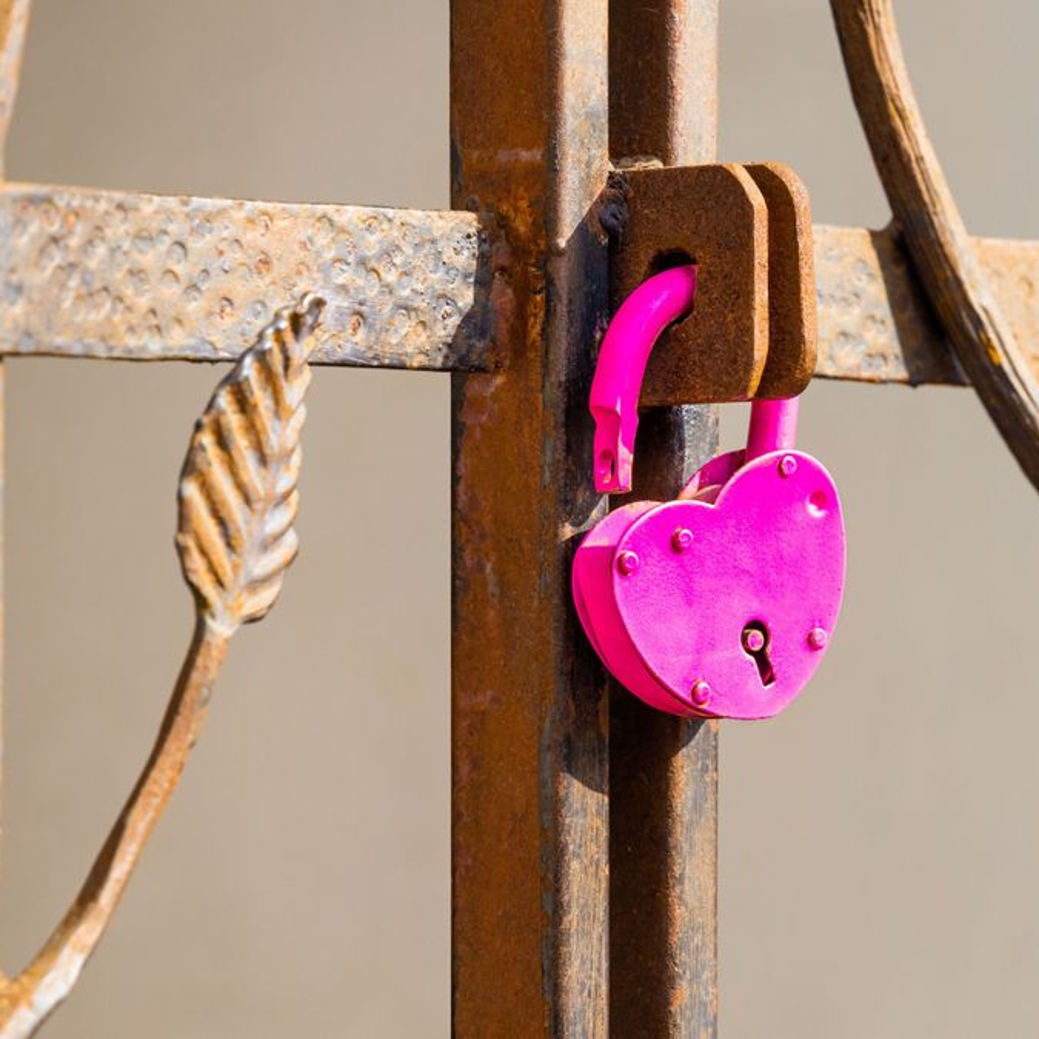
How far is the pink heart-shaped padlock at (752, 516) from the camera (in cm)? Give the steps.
Opposite edges: (693, 267), (645, 704)
Real span ~ 10.6 cm
Span in pixels = sqrt((693 - 645)**2 + (704 - 267)**2) = 440 px
Focal length ~ 7090 px
Distance = focal length * real span / span in pixels = 7090 * 10.6 / 440 = 170.8 cm
